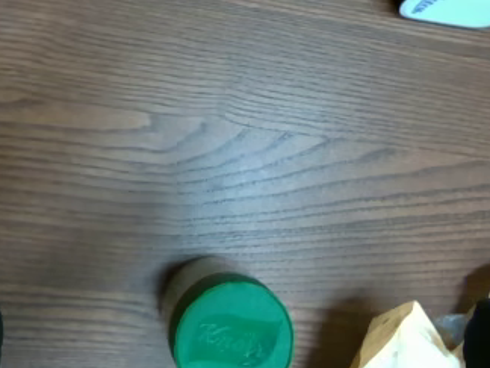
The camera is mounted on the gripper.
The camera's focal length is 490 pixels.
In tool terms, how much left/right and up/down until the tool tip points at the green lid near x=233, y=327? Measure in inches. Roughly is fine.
0 to the right, 5 down

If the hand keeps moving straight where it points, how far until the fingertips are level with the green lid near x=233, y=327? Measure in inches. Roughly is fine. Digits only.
5

